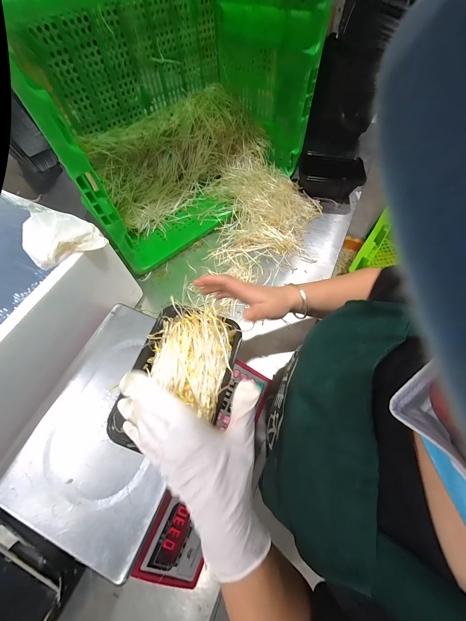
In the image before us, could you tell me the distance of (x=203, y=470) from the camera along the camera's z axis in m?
0.20

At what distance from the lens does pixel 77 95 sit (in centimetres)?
49.8

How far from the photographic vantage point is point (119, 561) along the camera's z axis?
0.870ft

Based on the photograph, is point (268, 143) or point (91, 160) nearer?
point (91, 160)

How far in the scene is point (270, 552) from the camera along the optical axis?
194mm

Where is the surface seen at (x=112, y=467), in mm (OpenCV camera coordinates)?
(-158, 207, 297)

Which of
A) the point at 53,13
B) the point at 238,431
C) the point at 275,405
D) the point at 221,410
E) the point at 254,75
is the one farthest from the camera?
the point at 254,75

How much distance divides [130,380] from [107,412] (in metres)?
0.15

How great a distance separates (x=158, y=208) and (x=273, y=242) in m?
0.32

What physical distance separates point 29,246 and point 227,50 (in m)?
0.75

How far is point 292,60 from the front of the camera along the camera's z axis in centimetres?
52.8

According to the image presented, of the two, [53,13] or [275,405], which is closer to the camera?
[275,405]

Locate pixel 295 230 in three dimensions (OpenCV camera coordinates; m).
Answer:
(0.169, -0.216, 0.610)

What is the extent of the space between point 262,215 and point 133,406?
0.55m

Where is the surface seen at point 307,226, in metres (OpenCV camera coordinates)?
(0.206, -0.234, 0.626)

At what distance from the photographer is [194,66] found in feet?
2.03

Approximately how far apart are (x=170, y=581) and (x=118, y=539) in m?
0.10

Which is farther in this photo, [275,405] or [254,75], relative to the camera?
[254,75]

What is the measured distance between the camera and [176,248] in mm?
581

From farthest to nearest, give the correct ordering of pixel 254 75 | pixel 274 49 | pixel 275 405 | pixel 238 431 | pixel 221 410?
pixel 254 75, pixel 274 49, pixel 221 410, pixel 275 405, pixel 238 431

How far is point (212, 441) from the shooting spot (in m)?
0.20

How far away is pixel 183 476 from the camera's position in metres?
0.20

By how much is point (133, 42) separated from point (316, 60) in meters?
0.41
